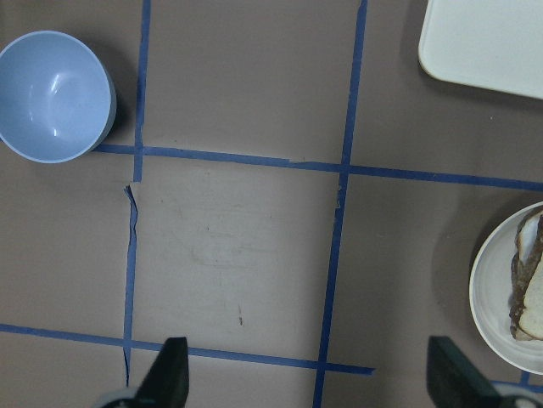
Query: If the camera swivels sideways, in which direction, left or right, is the plate near [490, 288] lost before it is ever centred?
A. right
B. left
Result: B
Query: If this image were projected onto a see-through screen, is the plate near [490, 288] on the right or left for viewers on the projector's side?
A. right
B. left
Result: A
